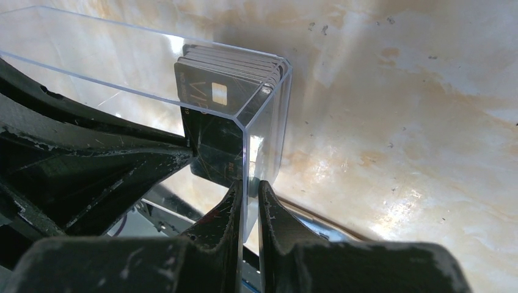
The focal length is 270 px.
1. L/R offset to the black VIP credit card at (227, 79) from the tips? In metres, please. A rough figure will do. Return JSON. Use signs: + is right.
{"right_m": -0.01}
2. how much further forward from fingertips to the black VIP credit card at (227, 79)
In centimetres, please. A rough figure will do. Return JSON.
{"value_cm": 3}
